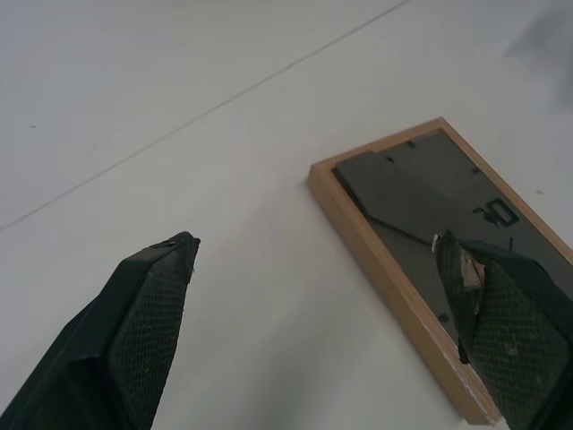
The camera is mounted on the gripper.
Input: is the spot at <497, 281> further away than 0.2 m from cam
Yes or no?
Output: no
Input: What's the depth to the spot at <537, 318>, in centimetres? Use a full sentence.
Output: The spot at <537, 318> appears at a camera distance of 6.2 cm.
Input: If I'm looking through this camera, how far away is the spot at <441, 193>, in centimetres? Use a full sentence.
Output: The spot at <441, 193> lies at roughly 22.1 cm from the camera.
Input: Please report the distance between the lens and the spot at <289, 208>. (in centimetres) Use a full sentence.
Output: The spot at <289, 208> sits 23.3 cm from the camera.
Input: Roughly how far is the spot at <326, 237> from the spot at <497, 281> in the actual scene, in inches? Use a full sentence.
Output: Between the spot at <326, 237> and the spot at <497, 281>, the distance is 6.0 in.
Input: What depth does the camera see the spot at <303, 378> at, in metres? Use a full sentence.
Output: From the viewpoint of this photo, the spot at <303, 378> is 0.177 m away.
